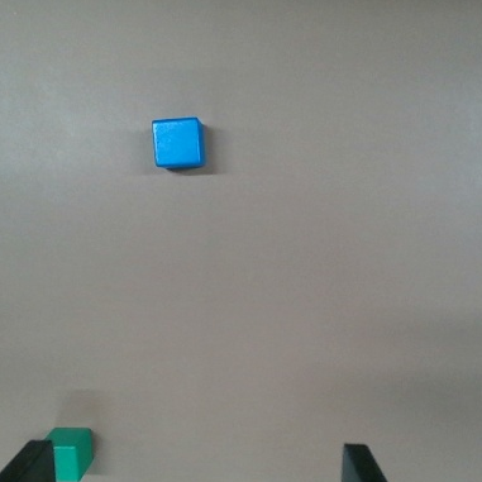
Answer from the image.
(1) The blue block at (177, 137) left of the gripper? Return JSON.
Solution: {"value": true}
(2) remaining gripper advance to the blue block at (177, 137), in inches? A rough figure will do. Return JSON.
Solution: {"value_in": 15}
